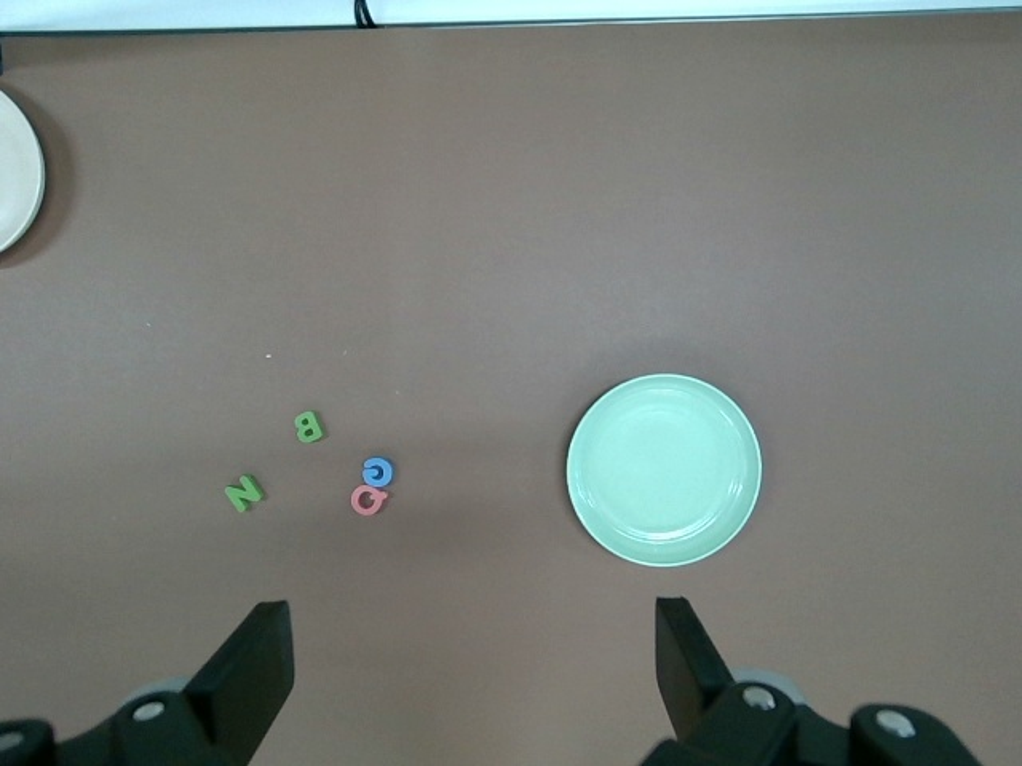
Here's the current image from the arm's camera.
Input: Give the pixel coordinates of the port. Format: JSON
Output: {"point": null}
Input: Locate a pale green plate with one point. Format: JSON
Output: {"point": [663, 469]}
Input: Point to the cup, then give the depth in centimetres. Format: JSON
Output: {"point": null, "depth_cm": null}
